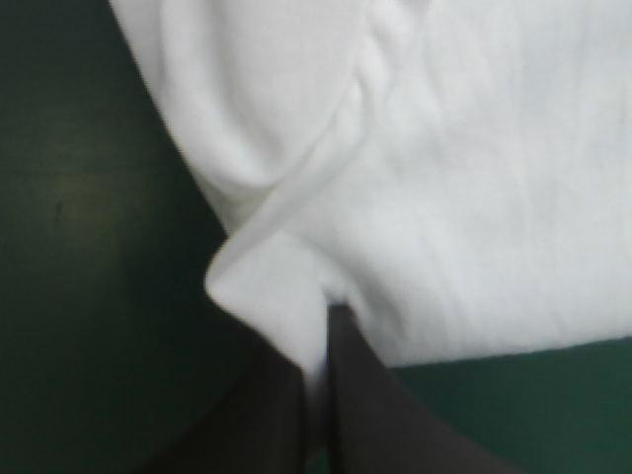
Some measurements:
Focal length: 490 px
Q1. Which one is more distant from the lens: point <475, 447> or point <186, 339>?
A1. point <186, 339>

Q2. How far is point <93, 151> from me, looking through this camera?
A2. 3.9 inches

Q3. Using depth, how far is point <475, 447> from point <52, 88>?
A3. 3.7 inches

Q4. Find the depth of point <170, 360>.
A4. 4.5 inches

